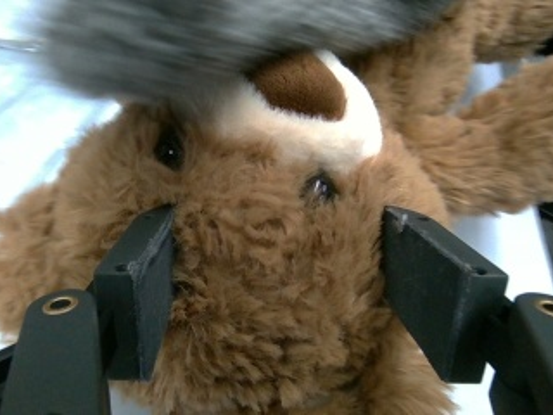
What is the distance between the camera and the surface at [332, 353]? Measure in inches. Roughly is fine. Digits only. 4
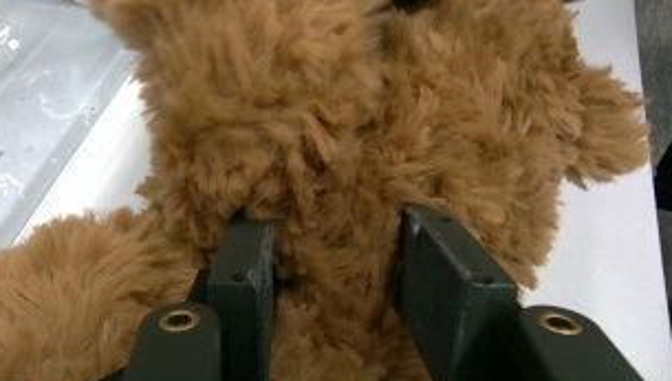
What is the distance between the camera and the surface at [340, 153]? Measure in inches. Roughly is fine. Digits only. 4
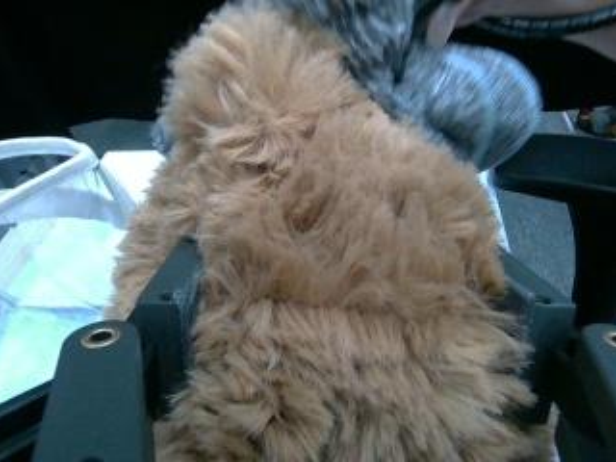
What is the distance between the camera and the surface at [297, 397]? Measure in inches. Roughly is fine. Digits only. 3
